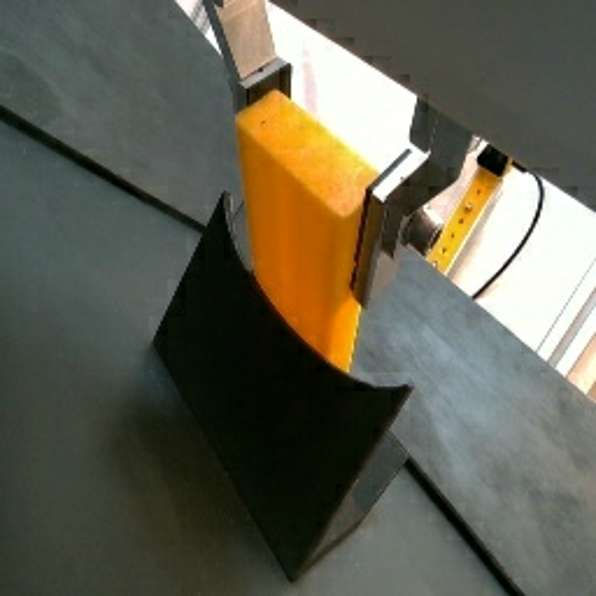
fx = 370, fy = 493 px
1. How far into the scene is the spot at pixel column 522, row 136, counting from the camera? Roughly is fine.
~6 cm
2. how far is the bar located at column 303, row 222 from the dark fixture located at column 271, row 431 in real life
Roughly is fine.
~7 cm
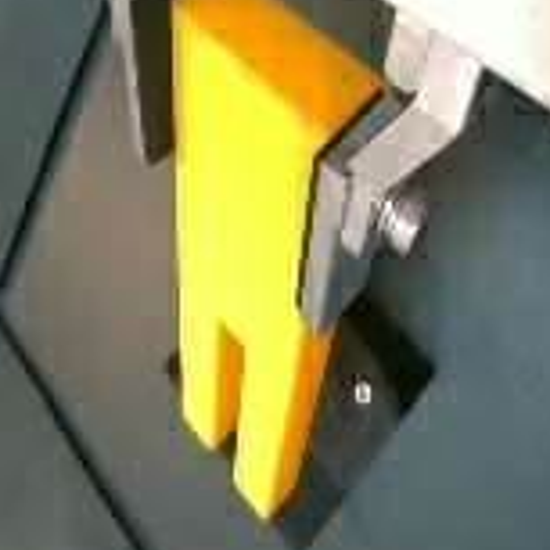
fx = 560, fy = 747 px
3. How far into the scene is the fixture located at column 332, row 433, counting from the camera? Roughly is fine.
~34 cm
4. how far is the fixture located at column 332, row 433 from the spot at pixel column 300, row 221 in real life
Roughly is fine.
~22 cm
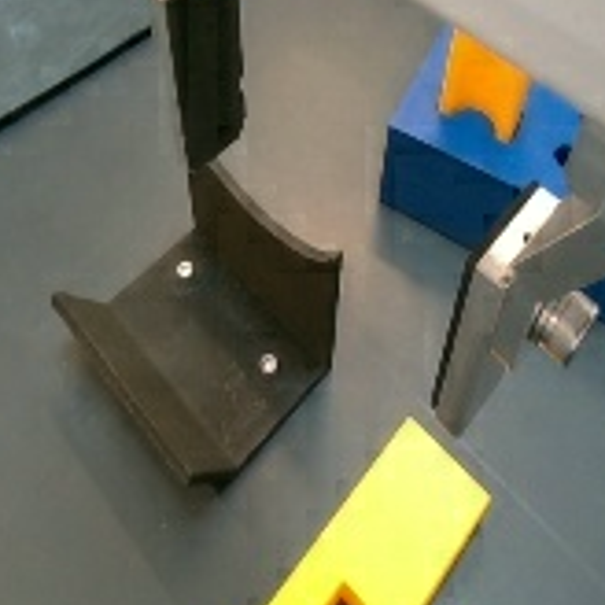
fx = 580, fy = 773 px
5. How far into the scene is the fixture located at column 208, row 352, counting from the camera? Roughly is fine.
~34 cm
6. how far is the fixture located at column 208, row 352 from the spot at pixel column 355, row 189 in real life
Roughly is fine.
~15 cm
